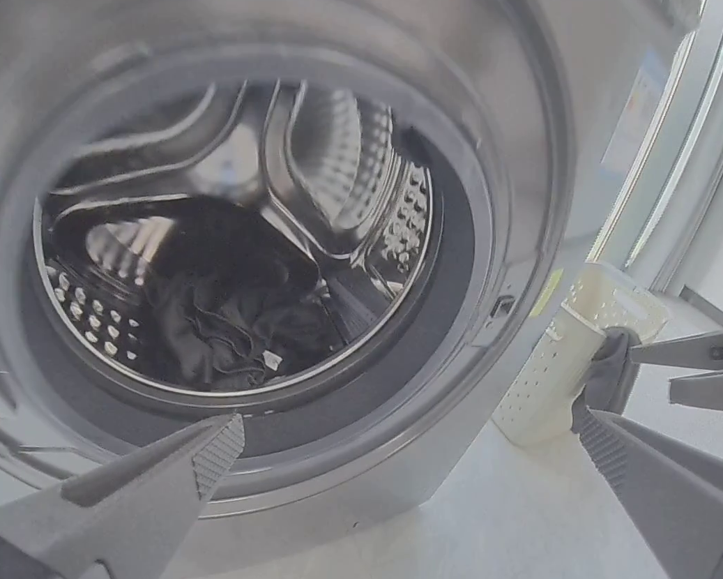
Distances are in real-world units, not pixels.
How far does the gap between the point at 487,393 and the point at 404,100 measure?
1.121ft

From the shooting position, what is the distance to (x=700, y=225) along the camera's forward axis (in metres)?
1.55

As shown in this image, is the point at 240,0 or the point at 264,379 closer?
the point at 240,0

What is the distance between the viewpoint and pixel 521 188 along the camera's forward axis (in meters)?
0.23

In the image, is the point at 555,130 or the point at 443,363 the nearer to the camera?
the point at 555,130

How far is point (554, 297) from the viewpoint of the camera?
0.33 metres

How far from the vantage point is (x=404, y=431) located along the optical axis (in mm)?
375

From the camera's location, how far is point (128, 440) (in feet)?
0.76

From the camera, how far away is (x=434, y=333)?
0.30 meters

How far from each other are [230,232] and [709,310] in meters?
2.55

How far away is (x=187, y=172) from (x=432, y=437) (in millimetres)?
419

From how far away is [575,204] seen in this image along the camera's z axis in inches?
10.04

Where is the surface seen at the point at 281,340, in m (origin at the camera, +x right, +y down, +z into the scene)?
(-0.099, 0.064, 0.451)

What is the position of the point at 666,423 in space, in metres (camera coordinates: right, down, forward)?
(0.942, 0.465, 0.893)

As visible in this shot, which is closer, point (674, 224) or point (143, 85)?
point (143, 85)

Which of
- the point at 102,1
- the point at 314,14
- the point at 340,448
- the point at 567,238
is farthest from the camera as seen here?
the point at 340,448

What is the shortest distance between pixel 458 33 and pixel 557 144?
112 millimetres

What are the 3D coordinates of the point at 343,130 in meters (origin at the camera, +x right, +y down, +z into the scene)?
(-0.028, -0.218, 0.470)

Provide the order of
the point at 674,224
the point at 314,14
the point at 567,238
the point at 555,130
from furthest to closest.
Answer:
the point at 674,224, the point at 567,238, the point at 555,130, the point at 314,14

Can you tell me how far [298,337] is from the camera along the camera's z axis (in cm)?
46.9

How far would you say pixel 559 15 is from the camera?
0.467 feet

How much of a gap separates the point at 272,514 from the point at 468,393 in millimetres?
253

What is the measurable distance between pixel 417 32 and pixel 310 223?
0.39 meters
